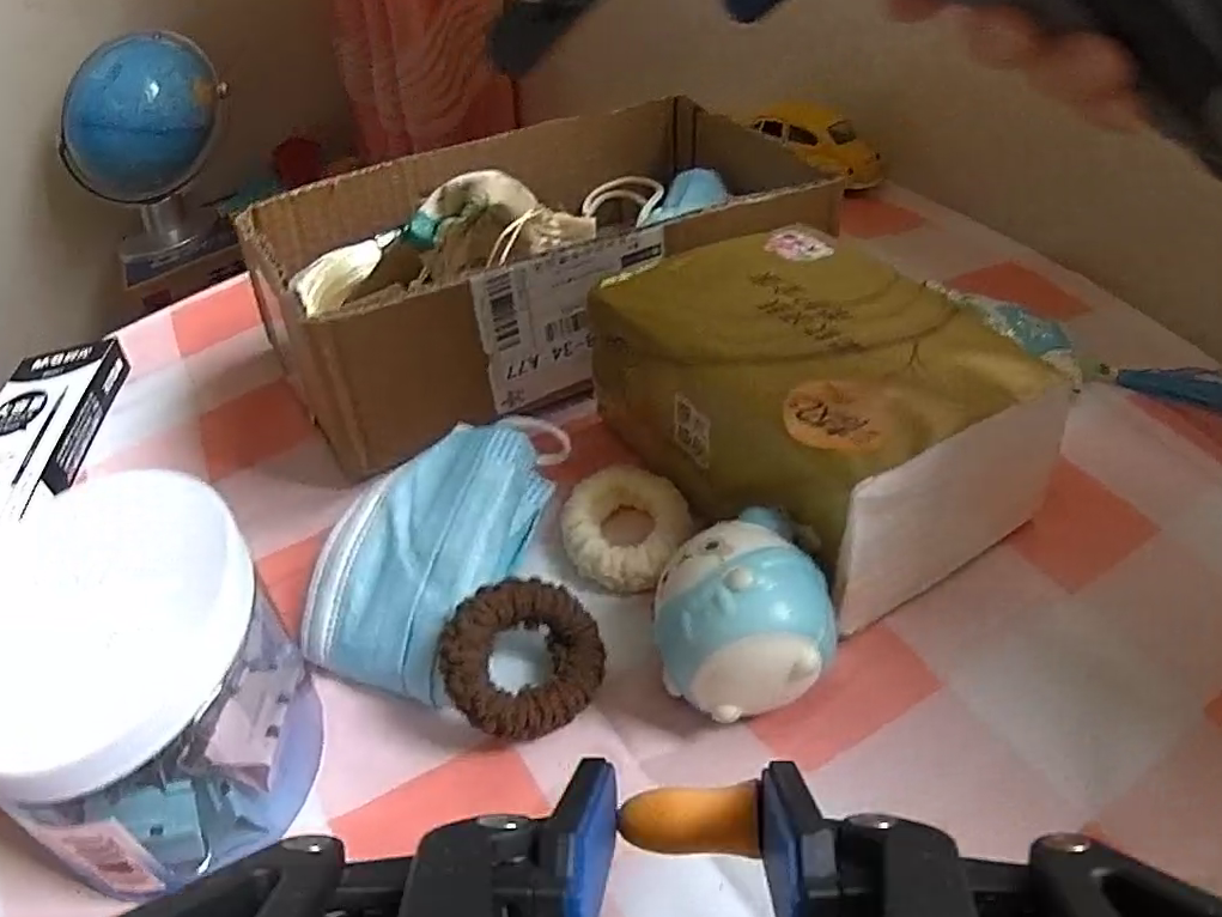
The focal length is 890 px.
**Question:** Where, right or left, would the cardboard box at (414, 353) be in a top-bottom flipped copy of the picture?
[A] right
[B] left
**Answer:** B

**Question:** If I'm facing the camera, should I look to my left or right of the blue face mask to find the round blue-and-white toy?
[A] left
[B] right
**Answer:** A

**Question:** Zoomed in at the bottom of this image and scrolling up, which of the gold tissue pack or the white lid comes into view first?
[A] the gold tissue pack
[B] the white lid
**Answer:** B

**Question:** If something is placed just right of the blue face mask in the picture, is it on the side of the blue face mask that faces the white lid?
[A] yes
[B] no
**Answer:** B

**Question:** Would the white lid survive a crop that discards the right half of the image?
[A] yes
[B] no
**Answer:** A

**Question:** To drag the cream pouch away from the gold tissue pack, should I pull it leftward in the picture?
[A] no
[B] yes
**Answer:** B

